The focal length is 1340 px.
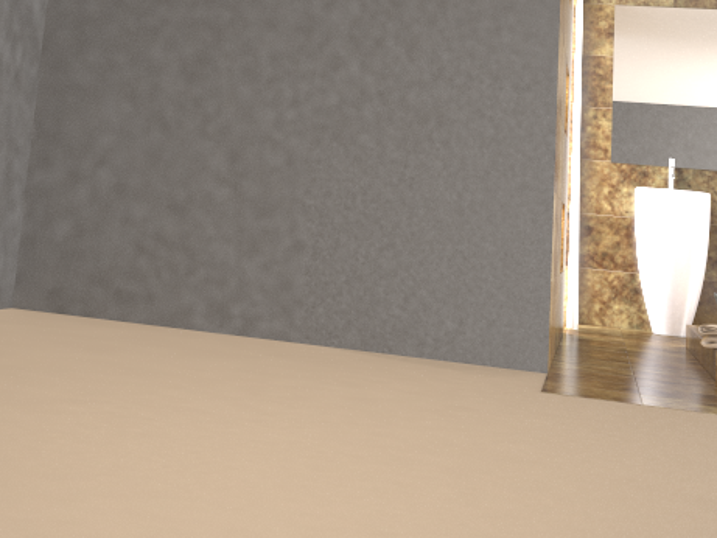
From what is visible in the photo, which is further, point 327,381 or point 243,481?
point 327,381

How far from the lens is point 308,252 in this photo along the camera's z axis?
592 centimetres

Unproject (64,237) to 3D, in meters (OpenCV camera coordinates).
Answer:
(-1.31, -0.13, 6.11)

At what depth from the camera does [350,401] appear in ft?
13.9

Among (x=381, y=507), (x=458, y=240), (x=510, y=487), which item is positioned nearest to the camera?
(x=381, y=507)

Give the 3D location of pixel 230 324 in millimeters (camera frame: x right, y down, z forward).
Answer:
(-548, 230, 5983)

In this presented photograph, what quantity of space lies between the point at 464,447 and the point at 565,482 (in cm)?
40

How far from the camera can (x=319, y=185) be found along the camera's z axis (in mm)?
5909

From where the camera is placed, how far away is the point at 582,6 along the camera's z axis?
854cm

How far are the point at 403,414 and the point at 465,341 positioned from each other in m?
1.76

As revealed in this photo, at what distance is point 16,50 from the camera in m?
5.84

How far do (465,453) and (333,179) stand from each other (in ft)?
8.30

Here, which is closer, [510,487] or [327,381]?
[510,487]

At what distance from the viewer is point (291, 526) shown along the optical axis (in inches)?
98.6

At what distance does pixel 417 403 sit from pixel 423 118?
5.84 feet

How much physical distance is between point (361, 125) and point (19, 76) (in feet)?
5.06

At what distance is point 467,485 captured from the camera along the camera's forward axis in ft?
10.1

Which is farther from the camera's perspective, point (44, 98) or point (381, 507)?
point (44, 98)

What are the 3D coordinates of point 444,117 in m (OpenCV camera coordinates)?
(0.37, -0.63, 5.81)

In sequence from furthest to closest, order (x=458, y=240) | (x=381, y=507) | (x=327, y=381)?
(x=458, y=240) > (x=327, y=381) > (x=381, y=507)

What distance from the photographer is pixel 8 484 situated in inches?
100

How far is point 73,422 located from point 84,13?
3200 mm

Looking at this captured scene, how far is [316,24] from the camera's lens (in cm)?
590
